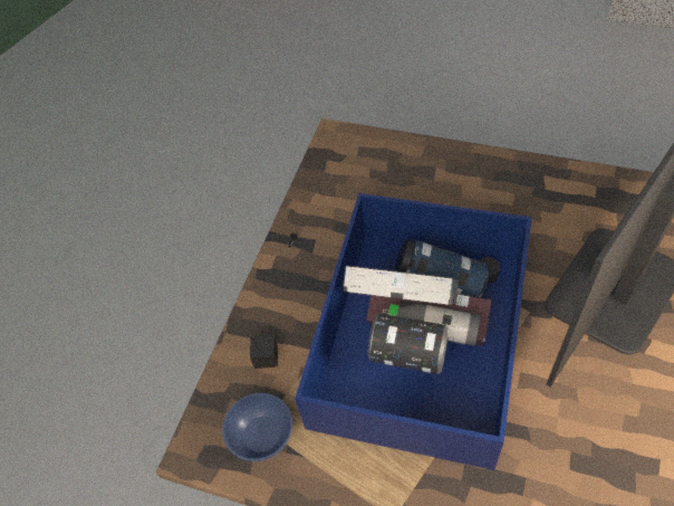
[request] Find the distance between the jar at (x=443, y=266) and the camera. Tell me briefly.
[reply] Looks like 43.2 in.
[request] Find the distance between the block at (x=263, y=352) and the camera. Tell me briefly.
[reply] Looks like 43.6 in.
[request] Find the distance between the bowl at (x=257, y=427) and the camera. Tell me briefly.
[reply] Looks like 42.1 in.
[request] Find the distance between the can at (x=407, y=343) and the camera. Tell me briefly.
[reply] Looks like 38.1 in.
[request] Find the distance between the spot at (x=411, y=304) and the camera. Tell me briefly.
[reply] Looks like 42.8 in.
